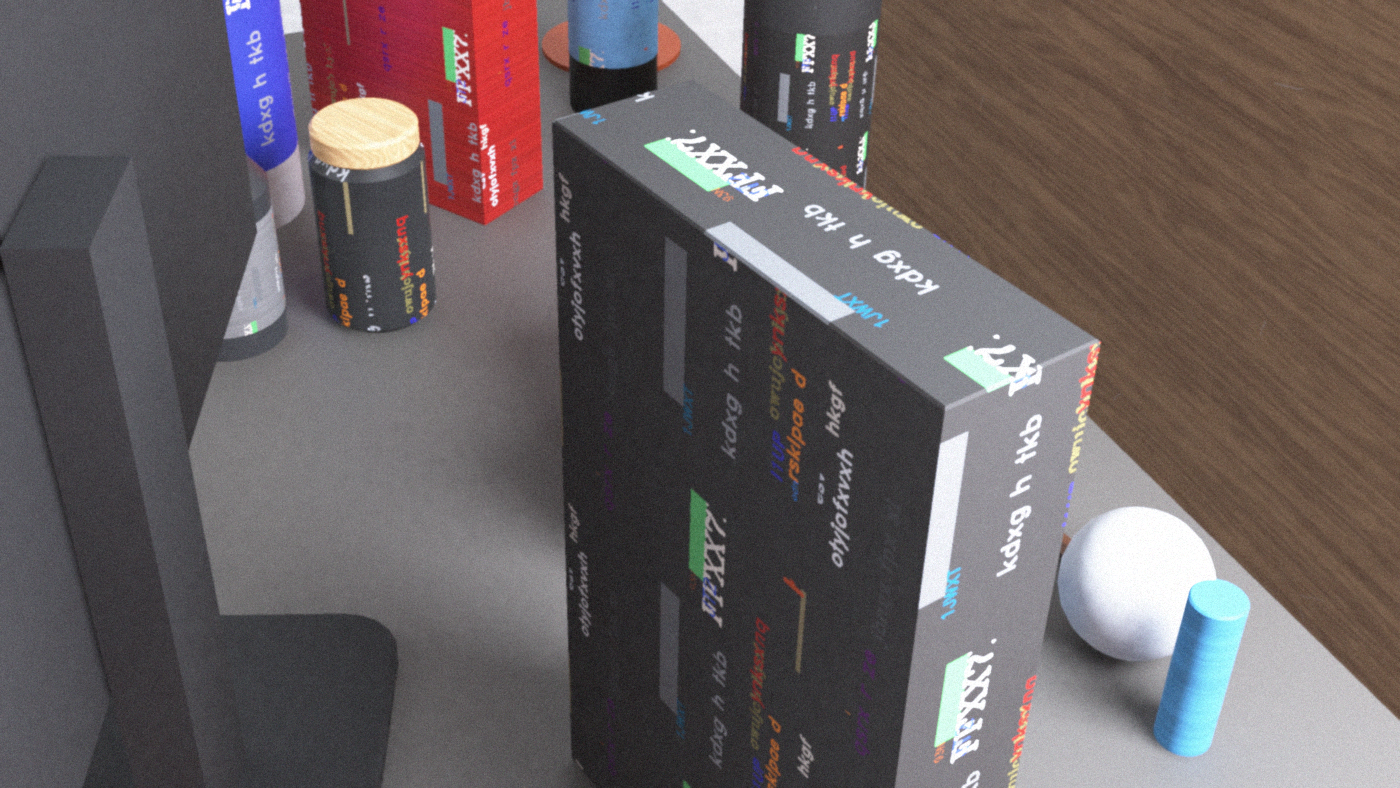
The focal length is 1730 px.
closer to camera (the ball at pixel 1131,581 vs the jar at pixel 372,214):
The ball
the cylinder at pixel 1200,666 observed depth:
68.7 centimetres
camera depth of the box at pixel 795,467:
48.6 centimetres
dist the box at pixel 795,467 to the ball at pixel 1131,581:
28.7 centimetres
the point at 1338,288 vs the point at 712,150 nearer camera:
The point at 712,150
the point at 347,710 camera range:
71.4 centimetres
camera-to-point at 266,393 distance:
90.8 centimetres
